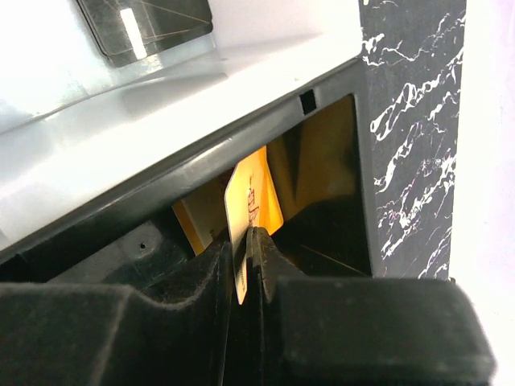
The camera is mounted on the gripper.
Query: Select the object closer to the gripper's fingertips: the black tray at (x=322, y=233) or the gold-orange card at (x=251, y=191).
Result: the gold-orange card
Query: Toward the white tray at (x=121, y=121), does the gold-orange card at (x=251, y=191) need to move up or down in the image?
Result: up
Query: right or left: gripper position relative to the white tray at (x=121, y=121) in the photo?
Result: right
